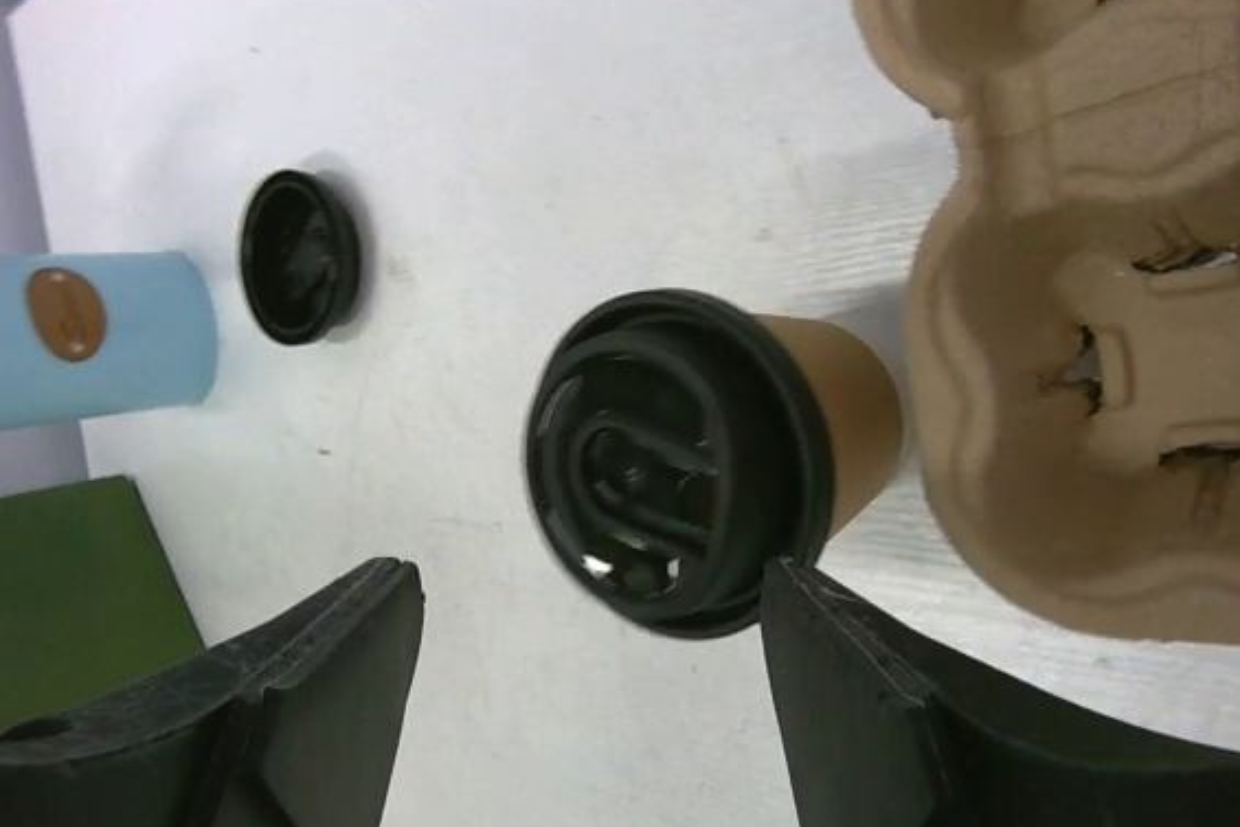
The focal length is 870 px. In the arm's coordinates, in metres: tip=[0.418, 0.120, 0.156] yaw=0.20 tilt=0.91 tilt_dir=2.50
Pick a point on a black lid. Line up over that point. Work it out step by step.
Black lid: at (677, 444)
Where the gripper would land: (739, 466)
Error right in the image ≈ -0.017 m
Error up in the image ≈ 0.002 m
Image right, in the arm's axes = (cos(yaw), sin(yaw)) = (cos(0.20), sin(0.20)) = (0.980, 0.199)
Image up, in the arm's axes = (-sin(yaw), cos(yaw)) = (-0.199, 0.980)
Move = error right × image right + error up × image up = -0.017 × (0.980, 0.199) + 0.002 × (-0.199, 0.980) = (-0.017, -0.001) m
Target = tip + move = (0.418, 0.120) + (-0.017, -0.001) = (0.401, 0.119) m
Distance to move = √((-0.017)² + (-0.001)²) = 0.017 m
Already lined up (within 0.02 m)? 0.017 < 0.02, so yes
